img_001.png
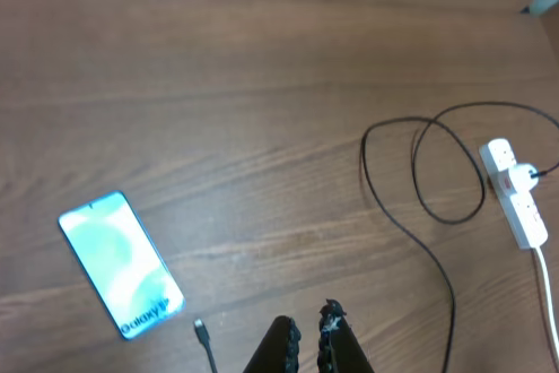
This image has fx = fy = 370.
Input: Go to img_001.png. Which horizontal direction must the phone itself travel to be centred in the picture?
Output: right
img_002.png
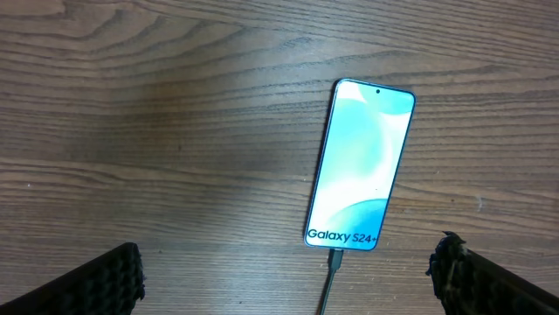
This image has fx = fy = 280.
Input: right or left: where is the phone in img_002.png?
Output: right
